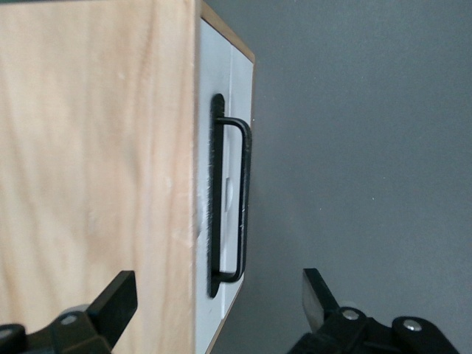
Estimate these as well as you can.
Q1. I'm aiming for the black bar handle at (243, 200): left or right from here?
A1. right

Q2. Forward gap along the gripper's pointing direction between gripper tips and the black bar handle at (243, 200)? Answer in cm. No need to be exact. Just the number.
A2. 11

